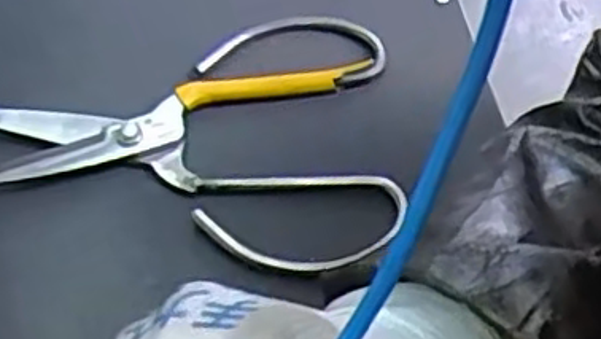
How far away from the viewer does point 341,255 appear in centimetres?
39.3

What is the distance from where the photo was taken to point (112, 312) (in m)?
0.392

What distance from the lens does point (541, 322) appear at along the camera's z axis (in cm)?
26.3

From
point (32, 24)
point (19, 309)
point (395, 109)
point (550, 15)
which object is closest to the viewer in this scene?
point (19, 309)

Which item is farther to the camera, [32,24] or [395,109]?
[32,24]

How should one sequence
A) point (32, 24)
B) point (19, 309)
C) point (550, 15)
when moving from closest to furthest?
1. point (19, 309)
2. point (32, 24)
3. point (550, 15)

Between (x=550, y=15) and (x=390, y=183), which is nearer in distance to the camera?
(x=390, y=183)

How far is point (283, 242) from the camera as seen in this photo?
0.401 metres

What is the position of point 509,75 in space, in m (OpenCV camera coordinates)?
(0.314, -0.141, 1.390)

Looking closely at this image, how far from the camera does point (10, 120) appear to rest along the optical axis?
1.447ft

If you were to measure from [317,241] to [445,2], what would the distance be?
16.2cm

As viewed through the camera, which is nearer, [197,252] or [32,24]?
[197,252]

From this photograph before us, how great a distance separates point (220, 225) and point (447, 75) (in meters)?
0.132

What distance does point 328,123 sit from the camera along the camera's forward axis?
1.456 ft

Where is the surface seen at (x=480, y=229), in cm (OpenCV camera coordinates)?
(5.5, 1.9, 28.4)

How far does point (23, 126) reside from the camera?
0.439m

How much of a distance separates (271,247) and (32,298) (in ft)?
0.313

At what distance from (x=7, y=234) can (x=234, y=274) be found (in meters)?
0.094

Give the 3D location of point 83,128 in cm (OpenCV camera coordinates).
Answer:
(-9.6, -1.9, 43.6)

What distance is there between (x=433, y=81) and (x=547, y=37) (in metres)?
1.088

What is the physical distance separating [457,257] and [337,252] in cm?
12.4

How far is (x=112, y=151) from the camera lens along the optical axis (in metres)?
0.425

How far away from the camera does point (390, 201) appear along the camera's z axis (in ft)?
1.348
